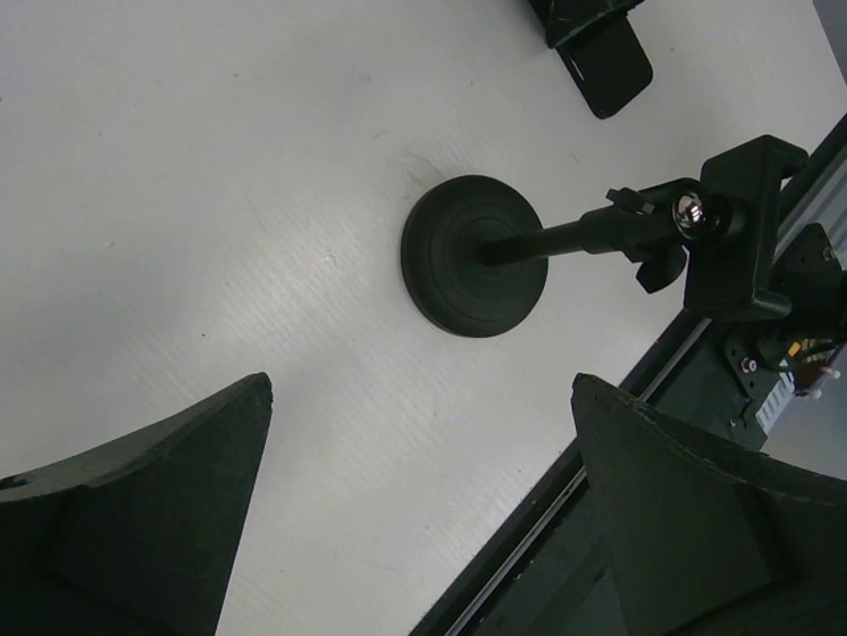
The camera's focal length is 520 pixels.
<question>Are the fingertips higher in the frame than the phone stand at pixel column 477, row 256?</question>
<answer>No.</answer>
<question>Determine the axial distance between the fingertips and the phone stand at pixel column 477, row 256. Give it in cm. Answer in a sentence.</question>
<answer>The gripper's remaining advance to be level with the phone stand at pixel column 477, row 256 is 17.7 cm.</answer>
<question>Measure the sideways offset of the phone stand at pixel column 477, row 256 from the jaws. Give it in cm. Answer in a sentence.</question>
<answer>Seen from the wrist camera, the phone stand at pixel column 477, row 256 is offset from the fingertips by 3.6 cm right.</answer>
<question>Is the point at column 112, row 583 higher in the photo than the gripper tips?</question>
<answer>No.</answer>
